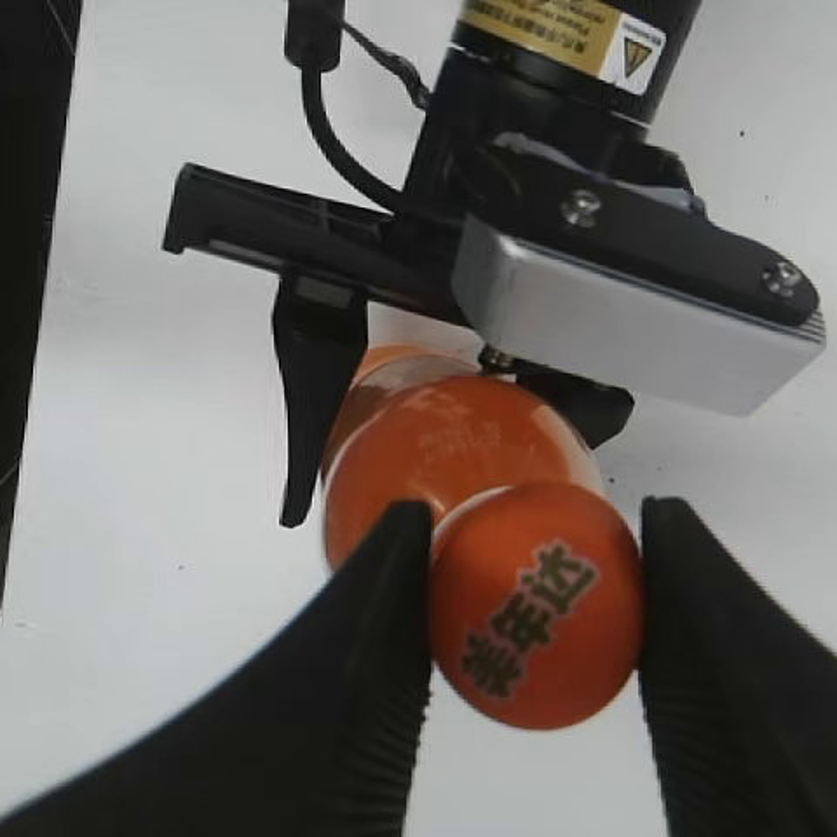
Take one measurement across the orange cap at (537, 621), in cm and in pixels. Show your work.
Real size ≈ 3.1 cm
Opposite edges: (537, 483), (537, 729)
Apparent size = 729 - 483 = 246 px
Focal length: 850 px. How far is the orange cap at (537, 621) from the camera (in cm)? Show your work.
Depth = focal length · real size / apparent size = 850 · 3.1 / 246 = 10.7 cm
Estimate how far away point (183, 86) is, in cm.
32.7
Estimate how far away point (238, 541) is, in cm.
35.0
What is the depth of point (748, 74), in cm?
37.1
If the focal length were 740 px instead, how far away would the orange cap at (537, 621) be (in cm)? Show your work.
Depth = focal length · real size / apparent size = 740 · 3.1 / 246 = 9.3 cm
